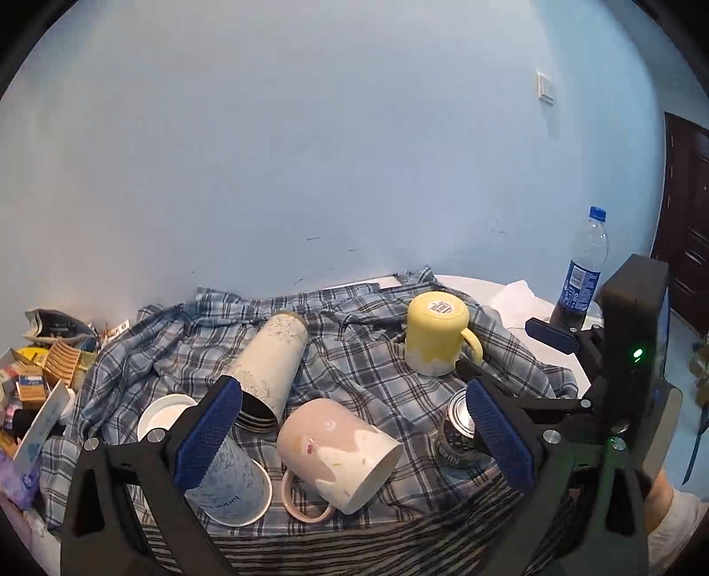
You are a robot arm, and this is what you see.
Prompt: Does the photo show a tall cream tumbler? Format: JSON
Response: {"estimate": true}

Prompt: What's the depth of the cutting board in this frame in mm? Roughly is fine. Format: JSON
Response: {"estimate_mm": null}

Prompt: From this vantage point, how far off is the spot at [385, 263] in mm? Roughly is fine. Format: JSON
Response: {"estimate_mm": 602}

